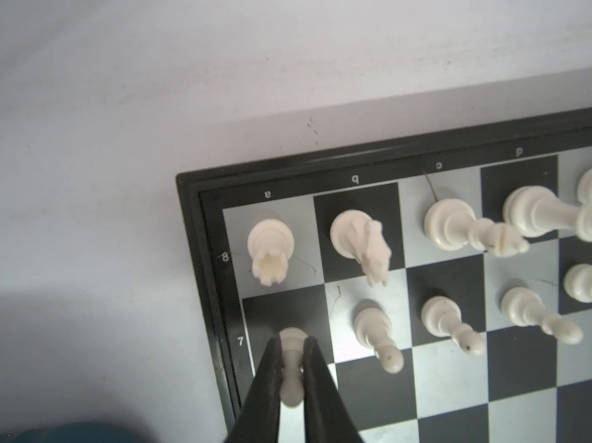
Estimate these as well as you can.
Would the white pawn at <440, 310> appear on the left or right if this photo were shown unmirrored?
Right.
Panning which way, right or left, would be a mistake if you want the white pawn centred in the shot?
Left.
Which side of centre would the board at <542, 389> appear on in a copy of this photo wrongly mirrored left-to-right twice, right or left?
Right.
